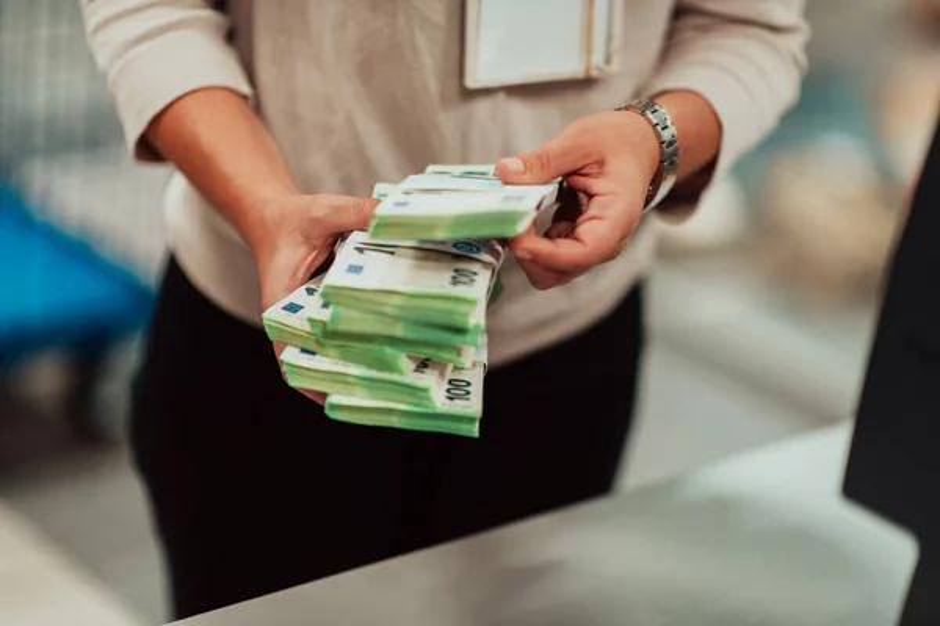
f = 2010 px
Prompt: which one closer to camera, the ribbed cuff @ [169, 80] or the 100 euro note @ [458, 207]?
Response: The 100 euro note.

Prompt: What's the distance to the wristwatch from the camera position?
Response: Around 1.47 meters.

